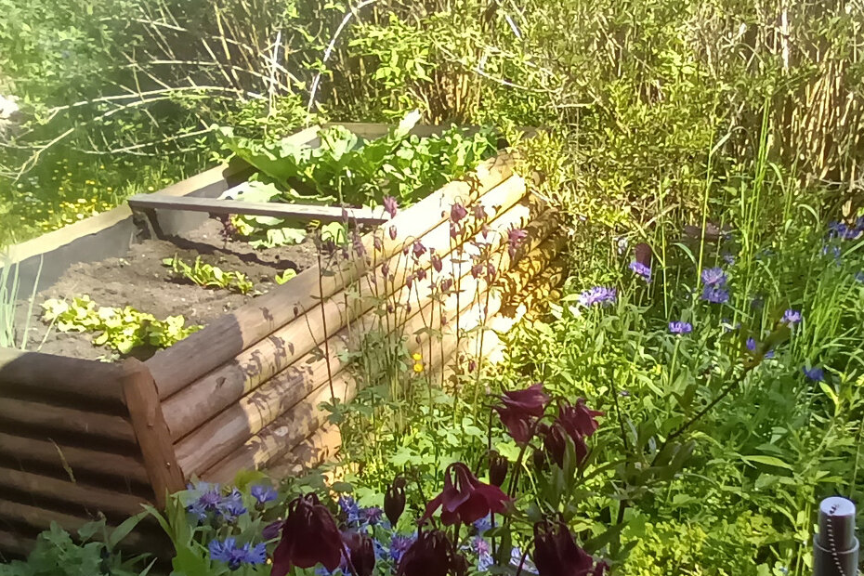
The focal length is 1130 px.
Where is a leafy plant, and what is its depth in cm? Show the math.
Pixel: (116, 324)
Opposite edges: (43, 310), (202, 328)
Size in the image = √((202 − 43)² + (328 − 310)²) = 160 px
Actual size ≈ 37.7 cm
Depth = focal length × actual size ÷ size in the image = 1130 × 37.7 ÷ 160 = 266.3 cm
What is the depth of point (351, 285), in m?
2.594
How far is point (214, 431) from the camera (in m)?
2.227
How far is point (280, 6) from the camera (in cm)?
366.8
